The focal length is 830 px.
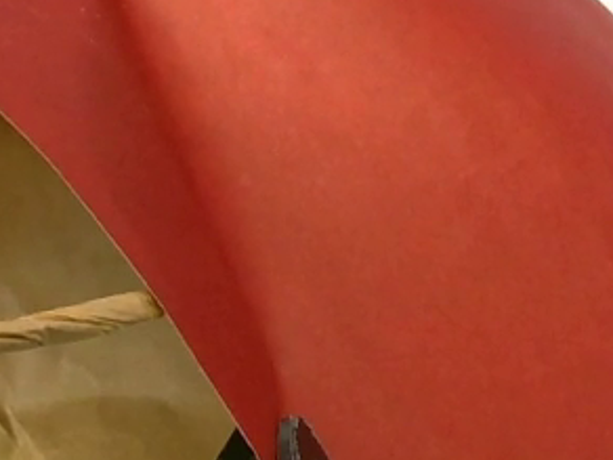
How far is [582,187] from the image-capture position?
19.3 centimetres

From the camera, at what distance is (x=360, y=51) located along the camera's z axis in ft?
0.64

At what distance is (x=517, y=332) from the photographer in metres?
0.17

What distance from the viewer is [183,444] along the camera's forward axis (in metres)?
0.32

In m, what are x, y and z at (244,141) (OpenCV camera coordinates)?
(-0.013, -0.018, 0.175)

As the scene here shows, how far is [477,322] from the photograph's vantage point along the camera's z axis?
168mm

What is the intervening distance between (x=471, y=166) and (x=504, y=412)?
5.7 cm

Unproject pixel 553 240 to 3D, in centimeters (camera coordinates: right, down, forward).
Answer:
(5.4, 0.3, 18.3)

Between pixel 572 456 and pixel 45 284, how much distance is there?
22.6cm

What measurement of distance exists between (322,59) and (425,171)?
35 millimetres

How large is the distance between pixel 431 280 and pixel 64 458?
19.8 centimetres

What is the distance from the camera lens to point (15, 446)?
1.022 ft

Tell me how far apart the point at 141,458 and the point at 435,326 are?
7.38 inches

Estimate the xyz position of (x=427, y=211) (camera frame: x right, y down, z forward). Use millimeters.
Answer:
(26, -4, 179)

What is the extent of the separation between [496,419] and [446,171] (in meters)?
0.06

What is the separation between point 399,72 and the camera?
194 millimetres

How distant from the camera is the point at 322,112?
18.4 centimetres

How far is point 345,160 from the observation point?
17.9 centimetres
